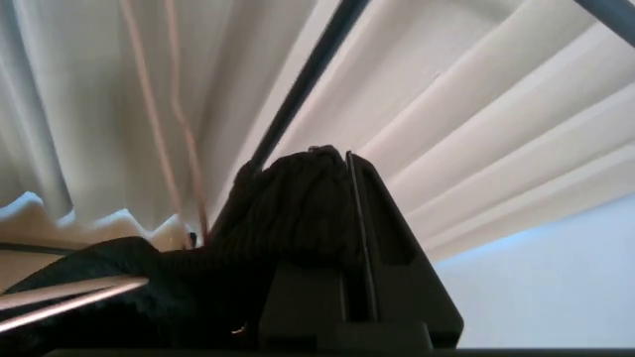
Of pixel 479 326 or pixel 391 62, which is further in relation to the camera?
pixel 479 326

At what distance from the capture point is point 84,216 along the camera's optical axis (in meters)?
1.030

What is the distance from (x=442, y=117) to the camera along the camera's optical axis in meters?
0.630

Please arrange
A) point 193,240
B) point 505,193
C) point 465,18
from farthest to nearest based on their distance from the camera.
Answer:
point 193,240, point 505,193, point 465,18

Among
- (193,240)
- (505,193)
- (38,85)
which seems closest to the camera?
(38,85)

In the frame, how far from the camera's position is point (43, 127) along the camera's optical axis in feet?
2.274

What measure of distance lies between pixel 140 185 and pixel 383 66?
0.755 metres

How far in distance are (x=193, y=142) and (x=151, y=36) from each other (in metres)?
0.291

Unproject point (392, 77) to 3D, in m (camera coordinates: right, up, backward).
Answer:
(0.133, 0.178, -0.557)

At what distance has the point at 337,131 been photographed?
0.695 m

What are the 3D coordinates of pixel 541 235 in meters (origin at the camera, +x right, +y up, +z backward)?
(0.767, -0.190, -1.079)

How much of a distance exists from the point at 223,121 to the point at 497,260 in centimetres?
111.8

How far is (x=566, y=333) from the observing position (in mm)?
980

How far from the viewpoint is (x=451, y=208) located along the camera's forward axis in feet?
3.211

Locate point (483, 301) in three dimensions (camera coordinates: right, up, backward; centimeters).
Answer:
(65.2, -47.6, -123.5)

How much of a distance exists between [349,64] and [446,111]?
0.210m

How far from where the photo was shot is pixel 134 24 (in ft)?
1.580

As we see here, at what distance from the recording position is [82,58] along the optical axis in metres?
0.537

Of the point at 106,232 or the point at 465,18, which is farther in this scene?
the point at 106,232

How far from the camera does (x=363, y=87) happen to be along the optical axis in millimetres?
594

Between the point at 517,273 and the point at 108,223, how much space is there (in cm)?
143.1

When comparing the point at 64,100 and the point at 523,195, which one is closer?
the point at 64,100

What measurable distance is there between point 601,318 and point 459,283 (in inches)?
18.88
